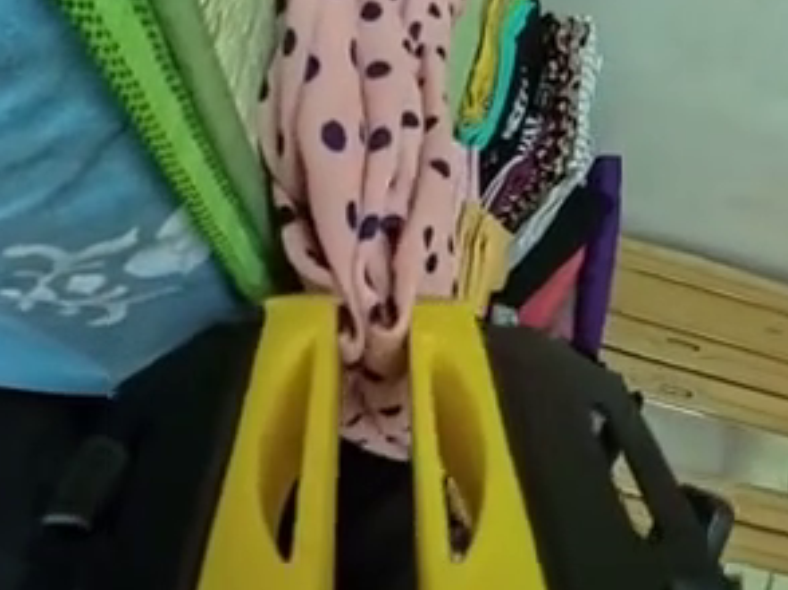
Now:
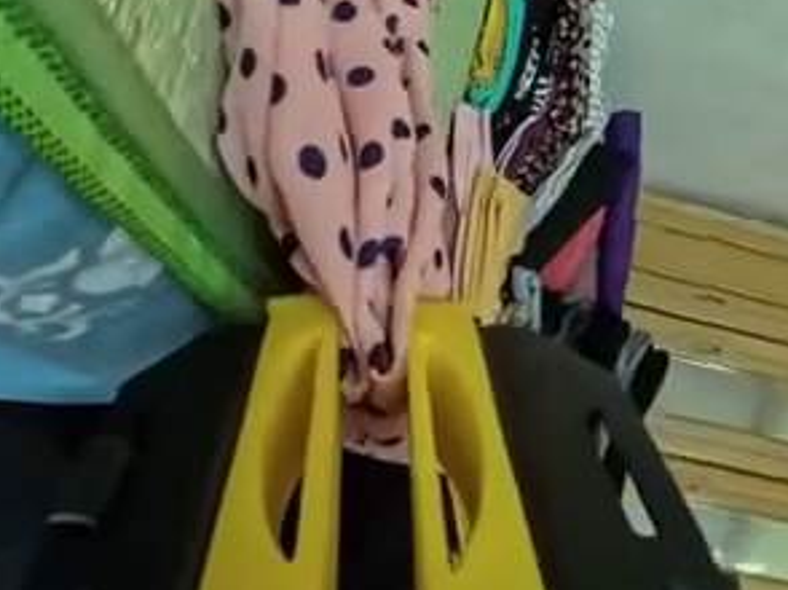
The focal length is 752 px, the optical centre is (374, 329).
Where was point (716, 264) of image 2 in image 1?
[692, 309]
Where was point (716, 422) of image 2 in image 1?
[686, 467]
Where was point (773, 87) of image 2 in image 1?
[754, 135]
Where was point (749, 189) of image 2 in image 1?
[727, 235]
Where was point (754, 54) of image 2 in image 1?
[737, 103]
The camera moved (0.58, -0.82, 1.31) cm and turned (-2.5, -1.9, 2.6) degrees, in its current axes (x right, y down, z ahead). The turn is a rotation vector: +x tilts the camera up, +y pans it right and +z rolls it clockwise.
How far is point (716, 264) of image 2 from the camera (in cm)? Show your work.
Match in image 1: (692, 309)
Lens distortion: too large to triangulate
Depth ≈ 236.0 cm
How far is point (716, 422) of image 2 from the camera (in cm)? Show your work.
Match in image 1: (686, 467)
Lens distortion: too large to triangulate
Depth ≈ 229.4 cm
